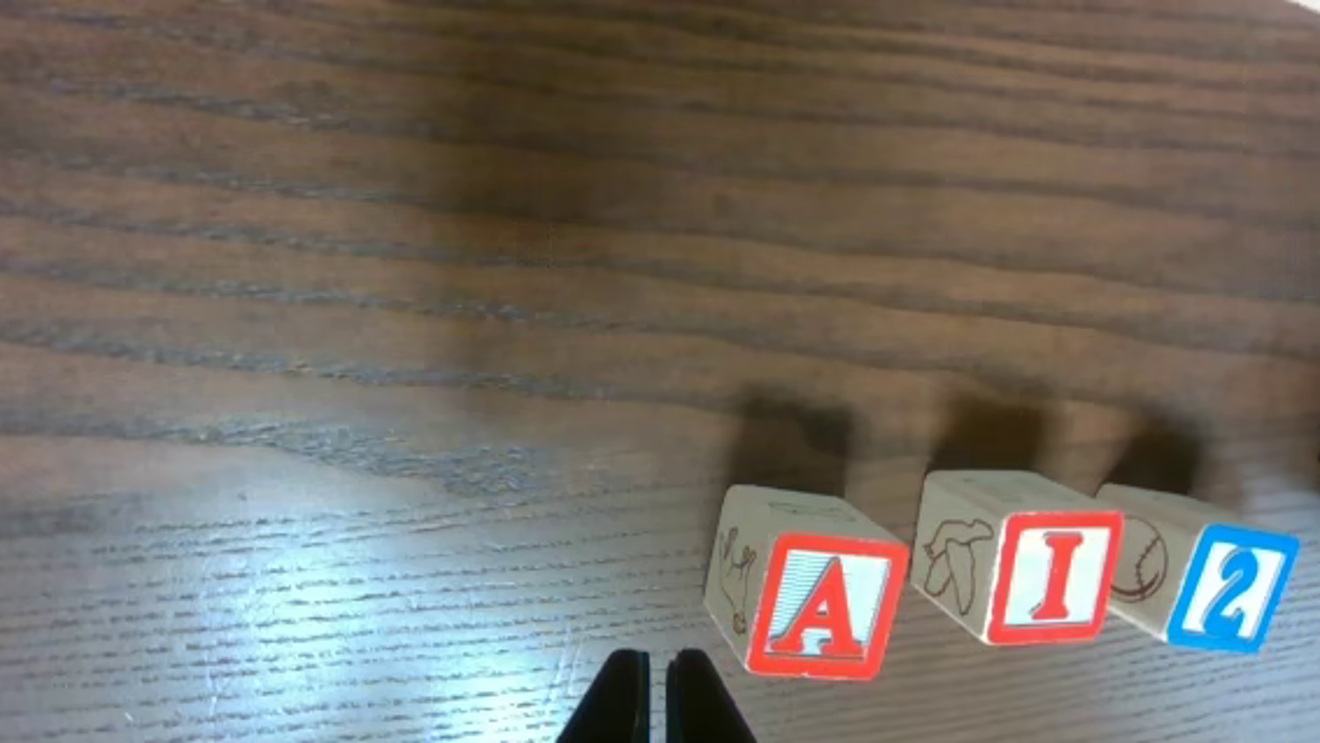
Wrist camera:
If the cube at <1202, 567> and the block at <804, 562> traded places, would the cube at <1202, 567> end up to the right or left of the block at <804, 562>?
[a] right [b] left
=> b
Sliding the camera sideways to centre the cube at <1202, 567>, which way should it move, right or left?
[a] right [b] left
=> a
